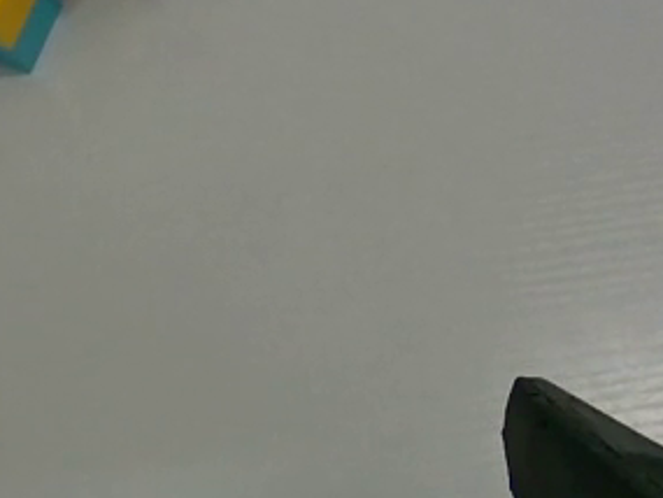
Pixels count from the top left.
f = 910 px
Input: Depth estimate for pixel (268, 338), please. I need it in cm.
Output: 31.0 cm
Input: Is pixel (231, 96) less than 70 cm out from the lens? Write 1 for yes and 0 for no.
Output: 1
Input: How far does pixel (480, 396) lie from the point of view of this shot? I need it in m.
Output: 0.299 m
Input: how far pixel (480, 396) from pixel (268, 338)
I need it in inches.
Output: 2.9 in
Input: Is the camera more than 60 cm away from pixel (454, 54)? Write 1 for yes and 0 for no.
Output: 0
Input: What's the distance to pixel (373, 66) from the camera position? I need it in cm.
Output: 33.7 cm
